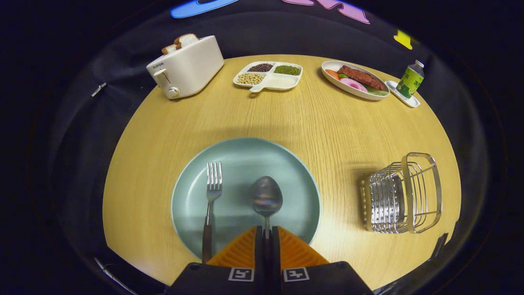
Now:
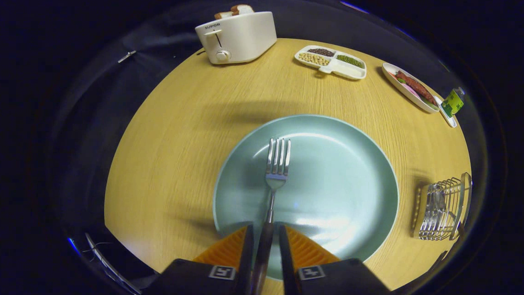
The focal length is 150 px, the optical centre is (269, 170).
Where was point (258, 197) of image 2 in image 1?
[204, 210]
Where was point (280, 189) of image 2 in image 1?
[216, 201]
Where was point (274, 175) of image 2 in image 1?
[212, 192]
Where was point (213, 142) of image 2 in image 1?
[172, 171]
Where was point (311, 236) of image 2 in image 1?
hidden
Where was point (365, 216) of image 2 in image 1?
[295, 216]
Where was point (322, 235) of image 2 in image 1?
hidden
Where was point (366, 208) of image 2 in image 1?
[295, 209]
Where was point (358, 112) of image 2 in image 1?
[286, 123]
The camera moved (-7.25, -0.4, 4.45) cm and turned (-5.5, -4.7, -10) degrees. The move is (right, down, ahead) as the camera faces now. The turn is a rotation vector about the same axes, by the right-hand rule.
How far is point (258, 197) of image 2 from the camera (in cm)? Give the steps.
Match in image 1: (204, 210)
Lens distortion: too large to triangulate
Depth: about 16.2 cm
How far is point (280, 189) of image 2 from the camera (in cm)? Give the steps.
Match in image 1: (216, 201)
Lens distortion: too large to triangulate
Depth: about 16.4 cm
